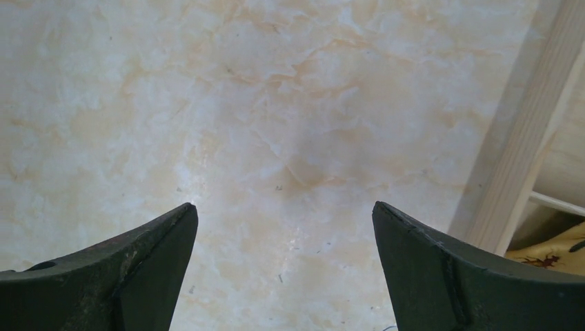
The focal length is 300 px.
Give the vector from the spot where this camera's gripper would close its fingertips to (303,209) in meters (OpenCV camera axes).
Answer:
(0.014, 0.017, 0.118)

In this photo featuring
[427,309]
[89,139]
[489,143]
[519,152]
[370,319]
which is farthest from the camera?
[89,139]

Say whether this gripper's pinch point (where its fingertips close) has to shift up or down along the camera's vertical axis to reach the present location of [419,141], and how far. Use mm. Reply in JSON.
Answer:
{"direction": "up", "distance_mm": 42}

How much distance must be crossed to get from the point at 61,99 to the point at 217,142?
18.6cm

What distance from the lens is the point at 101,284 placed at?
73 millimetres

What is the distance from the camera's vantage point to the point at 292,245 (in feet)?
0.885

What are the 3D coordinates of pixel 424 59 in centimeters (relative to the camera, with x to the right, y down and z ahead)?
(10.9, -8.9, 24.4)

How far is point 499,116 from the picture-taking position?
235 millimetres

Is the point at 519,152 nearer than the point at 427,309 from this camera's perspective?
No

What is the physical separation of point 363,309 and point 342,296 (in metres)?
0.021

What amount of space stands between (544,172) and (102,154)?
1.310 ft

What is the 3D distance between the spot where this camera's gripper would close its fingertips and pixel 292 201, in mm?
120

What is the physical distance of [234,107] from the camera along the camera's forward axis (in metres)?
0.277

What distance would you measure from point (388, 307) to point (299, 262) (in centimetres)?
8.5

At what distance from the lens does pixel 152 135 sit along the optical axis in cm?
29.4

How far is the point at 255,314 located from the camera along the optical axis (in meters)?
0.279

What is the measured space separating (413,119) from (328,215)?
0.108 metres

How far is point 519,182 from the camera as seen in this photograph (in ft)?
0.642

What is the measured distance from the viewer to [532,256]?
0.209 m

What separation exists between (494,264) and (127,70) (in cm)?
33.5

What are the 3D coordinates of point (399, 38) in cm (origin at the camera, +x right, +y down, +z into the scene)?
(8.9, -10.7, 24.8)

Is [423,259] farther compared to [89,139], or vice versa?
[89,139]

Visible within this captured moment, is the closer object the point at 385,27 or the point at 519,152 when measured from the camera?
the point at 519,152

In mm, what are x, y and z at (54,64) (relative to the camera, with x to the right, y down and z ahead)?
(-254, -110, 315)

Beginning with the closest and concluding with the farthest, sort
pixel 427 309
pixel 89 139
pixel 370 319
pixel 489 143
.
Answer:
pixel 427 309 < pixel 489 143 < pixel 370 319 < pixel 89 139

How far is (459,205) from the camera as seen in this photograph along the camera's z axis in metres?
0.242

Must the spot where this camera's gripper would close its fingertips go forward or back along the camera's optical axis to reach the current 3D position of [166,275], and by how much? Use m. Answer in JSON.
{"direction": "back", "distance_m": 0.039}
